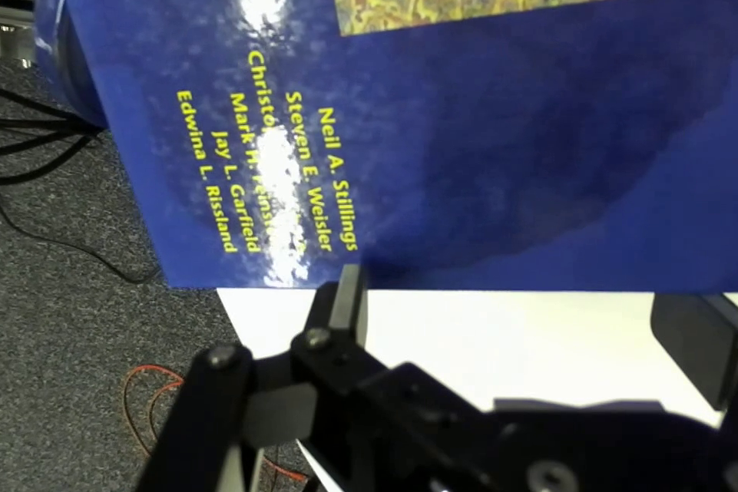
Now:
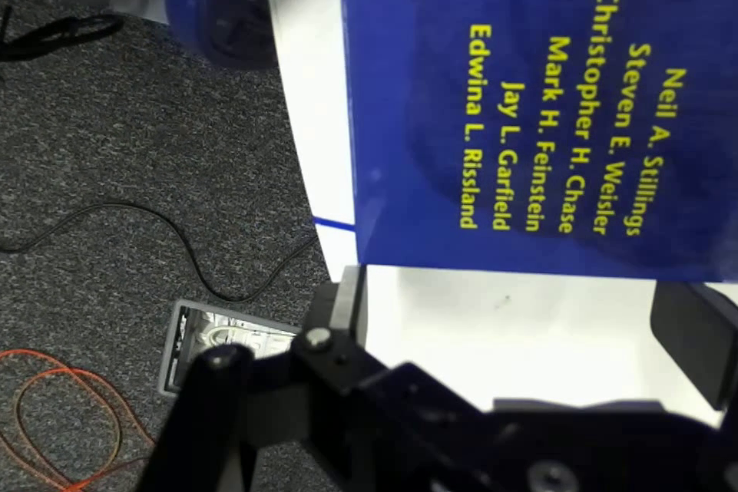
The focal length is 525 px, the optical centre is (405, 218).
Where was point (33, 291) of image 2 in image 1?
[155, 315]
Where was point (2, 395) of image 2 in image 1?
[138, 404]
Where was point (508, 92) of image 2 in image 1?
[218, 139]
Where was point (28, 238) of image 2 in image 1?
[150, 270]
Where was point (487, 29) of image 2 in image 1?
[188, 94]
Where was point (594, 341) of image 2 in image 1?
[430, 335]
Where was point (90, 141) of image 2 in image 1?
hidden
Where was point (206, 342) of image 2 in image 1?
hidden
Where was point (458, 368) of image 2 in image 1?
hidden
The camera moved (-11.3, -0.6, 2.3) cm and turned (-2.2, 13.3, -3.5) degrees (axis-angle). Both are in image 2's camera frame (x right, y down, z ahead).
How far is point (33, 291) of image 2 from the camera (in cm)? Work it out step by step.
Match in image 1: (155, 315)
Lens distortion: small
Without the rotation = (155, 315) rotated by (2.2, -13.3, 3.5) degrees = (-20, 286)
Parallax in x = -20 - 33 = -53 px
Pixels from centre = -20 - 405 = -425 px
Depth = (focal length * move right - pixels from centre * move ahead) / parallax = (525 * (-11.3) - (-425) * 2.3) / (-53) = (-5932.5 - (-977.5)) / (-53) = -4955 / (-53) = 93.5 cm
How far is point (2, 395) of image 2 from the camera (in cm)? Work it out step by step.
Match in image 1: (138, 404)
Lens distortion: small
Without the rotation = (138, 404) rotated by (2.2, -13.3, 3.5) degrees = (-47, 388)
Parallax in x = -47 - 2 = -49 px
Pixels from centre = -47 - 405 = -452 px
Depth = (focal length * move right - pixels from centre * move ahead) / parallax = (525 * (-11.3) - (-452) * 2.3) / (-49) = (-5932.5 - (-1039.6)) / (-49) = -4892.9 / (-49) = 99.9 cm
